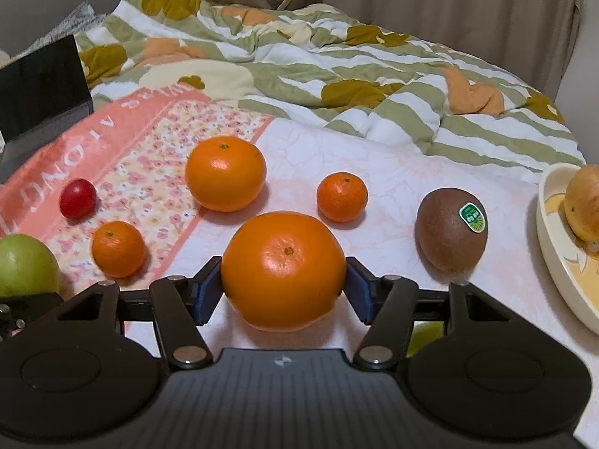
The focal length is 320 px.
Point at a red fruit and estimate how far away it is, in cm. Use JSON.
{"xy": [77, 197], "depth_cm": 20.9}
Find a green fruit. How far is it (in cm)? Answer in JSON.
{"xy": [21, 264], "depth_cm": 13.1}
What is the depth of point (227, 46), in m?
0.844
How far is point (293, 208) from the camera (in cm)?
23.3
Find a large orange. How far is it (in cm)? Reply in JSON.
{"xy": [282, 264], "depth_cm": 11.4}
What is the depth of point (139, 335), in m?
0.154
